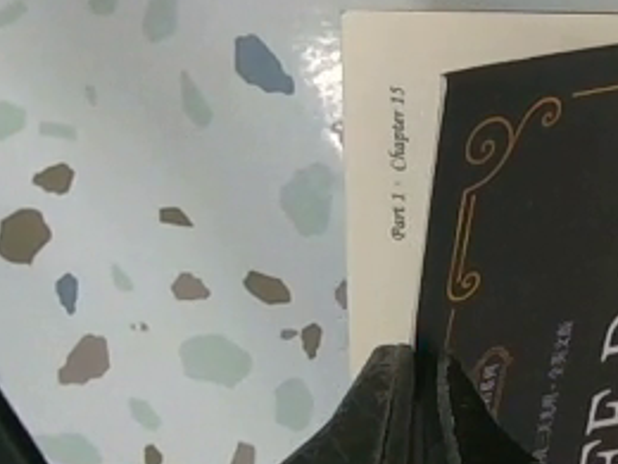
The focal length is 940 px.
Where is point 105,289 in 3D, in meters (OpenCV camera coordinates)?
(-0.058, 0.017, 0.279)

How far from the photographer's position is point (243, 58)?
0.25 metres

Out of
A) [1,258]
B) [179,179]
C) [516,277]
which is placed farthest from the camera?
[1,258]

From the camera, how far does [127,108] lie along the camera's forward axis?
0.27m

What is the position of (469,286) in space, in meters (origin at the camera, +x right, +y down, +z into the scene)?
(0.025, 0.009, 0.145)

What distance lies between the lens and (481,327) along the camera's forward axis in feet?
0.48

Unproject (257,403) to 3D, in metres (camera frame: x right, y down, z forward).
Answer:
(-0.014, 0.050, 0.274)

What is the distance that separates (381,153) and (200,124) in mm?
89

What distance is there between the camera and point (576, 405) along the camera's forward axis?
157 mm

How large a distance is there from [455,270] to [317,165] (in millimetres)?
114

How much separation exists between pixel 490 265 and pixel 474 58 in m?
0.05

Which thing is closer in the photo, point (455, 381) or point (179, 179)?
point (455, 381)

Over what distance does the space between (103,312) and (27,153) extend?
0.05 meters

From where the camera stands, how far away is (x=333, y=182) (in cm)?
25.3

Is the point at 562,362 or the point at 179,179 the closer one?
the point at 562,362

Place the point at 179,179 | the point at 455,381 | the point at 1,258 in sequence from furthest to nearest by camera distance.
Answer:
the point at 1,258
the point at 179,179
the point at 455,381

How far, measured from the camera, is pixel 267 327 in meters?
0.27

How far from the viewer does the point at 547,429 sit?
157mm

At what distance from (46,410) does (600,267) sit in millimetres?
198

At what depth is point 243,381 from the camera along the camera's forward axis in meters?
0.27

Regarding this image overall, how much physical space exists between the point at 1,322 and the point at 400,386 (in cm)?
19.8

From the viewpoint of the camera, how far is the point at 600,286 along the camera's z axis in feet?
0.49
